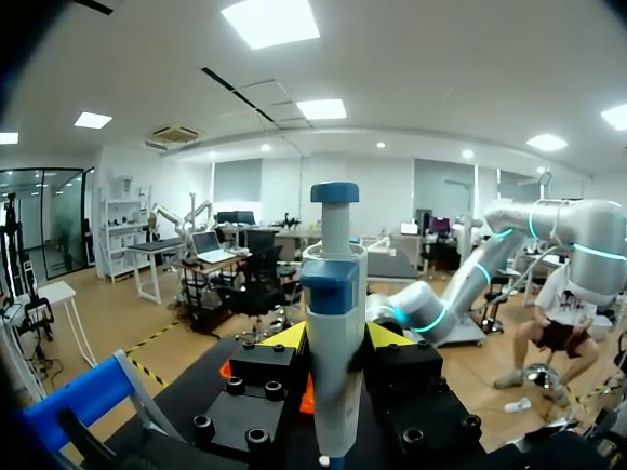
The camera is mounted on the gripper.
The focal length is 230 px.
Which one's nearer, pixel <207, 156> or pixel <181, 341>?
Pixel <181, 341>.
What's the range from the camera to pixel <237, 189>?
5.57 m.
Work out which of pixel <348, 51> and pixel <385, 179> is closer to the camera.
Pixel <348, 51>.
Which is nearer in depth, pixel <422, 253> or pixel <305, 44>?
Pixel <305, 44>.
